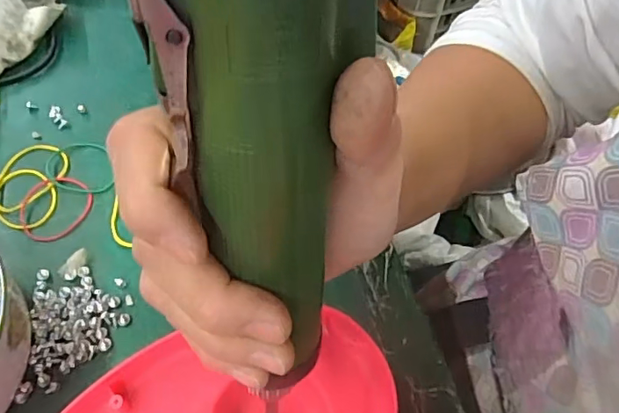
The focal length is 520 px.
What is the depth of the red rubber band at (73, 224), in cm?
35.1
